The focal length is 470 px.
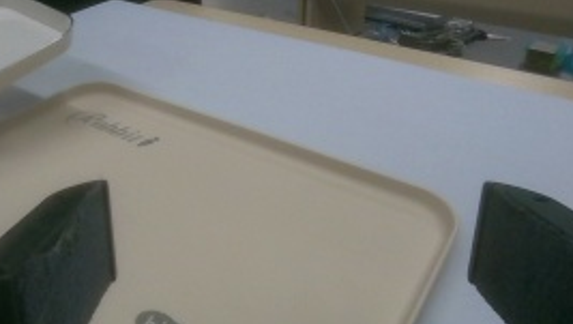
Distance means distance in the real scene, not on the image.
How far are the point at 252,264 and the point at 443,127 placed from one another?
24.0 centimetres

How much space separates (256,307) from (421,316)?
93mm

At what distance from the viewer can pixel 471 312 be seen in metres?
0.27

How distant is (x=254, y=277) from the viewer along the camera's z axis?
0.924ft

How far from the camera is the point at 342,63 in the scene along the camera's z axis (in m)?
0.55

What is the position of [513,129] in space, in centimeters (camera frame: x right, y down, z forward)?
(20.4, -2.9, 43.9)

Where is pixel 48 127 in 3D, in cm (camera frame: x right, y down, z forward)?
(-21.9, -3.2, 41.1)

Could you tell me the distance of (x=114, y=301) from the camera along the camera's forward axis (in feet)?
0.86

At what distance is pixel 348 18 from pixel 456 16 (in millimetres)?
290

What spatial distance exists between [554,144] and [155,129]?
1.147ft

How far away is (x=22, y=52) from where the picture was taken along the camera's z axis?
0.42 m

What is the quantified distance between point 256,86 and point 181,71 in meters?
0.09

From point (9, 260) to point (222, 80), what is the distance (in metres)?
0.45

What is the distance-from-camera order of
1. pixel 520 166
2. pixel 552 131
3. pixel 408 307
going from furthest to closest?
pixel 552 131, pixel 520 166, pixel 408 307

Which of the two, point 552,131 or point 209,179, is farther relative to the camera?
point 552,131

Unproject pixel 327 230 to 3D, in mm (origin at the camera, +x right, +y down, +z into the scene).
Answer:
(27, 46, 318)

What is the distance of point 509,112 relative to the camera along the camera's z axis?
18.36 inches

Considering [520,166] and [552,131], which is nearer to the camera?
[520,166]

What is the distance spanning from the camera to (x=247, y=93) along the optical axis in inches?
18.89

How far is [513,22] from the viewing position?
1.19 metres

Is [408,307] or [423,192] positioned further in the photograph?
[423,192]

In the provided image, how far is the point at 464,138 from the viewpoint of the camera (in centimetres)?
42.5

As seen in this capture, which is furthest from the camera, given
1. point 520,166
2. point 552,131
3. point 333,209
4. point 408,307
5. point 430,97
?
point 430,97
